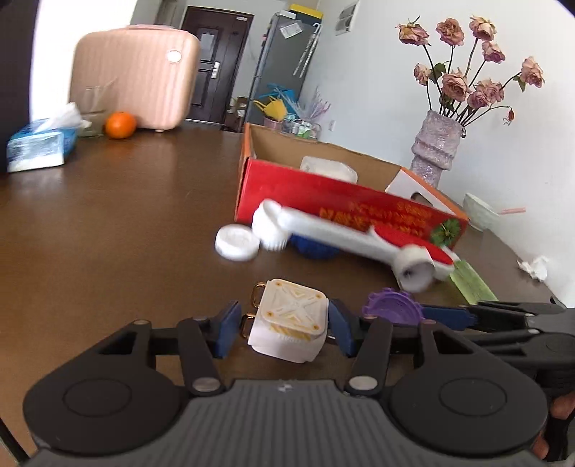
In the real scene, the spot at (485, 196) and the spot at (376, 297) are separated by 77.7 centimeters, point to point.
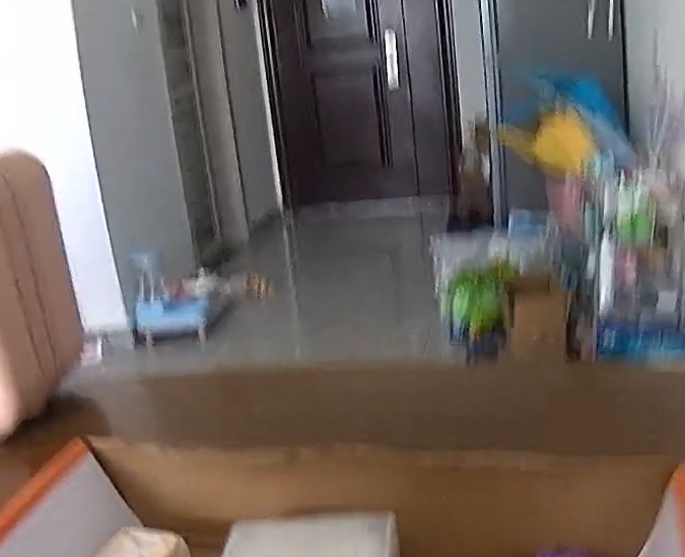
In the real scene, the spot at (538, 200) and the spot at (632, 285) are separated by 105.5 centimeters, point to point.
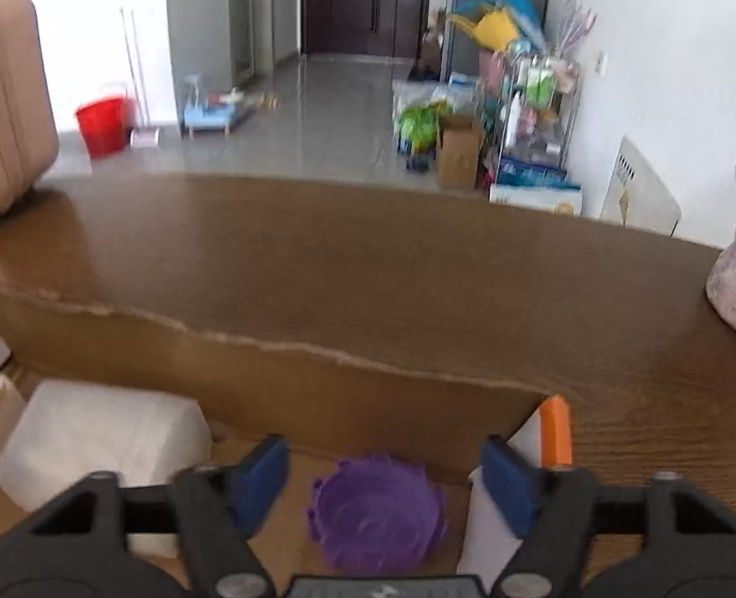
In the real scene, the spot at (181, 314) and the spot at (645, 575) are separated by 29.2 centimeters, point to point.
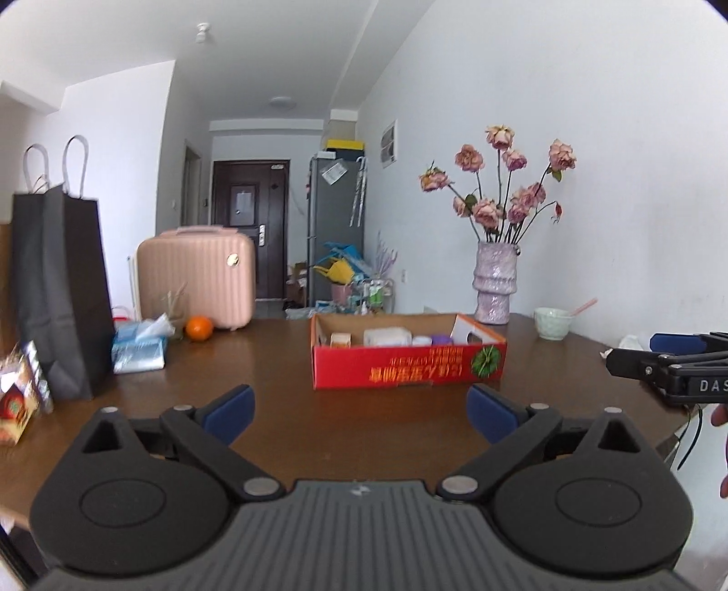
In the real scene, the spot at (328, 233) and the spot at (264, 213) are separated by 192.1 centimeters, point to point.
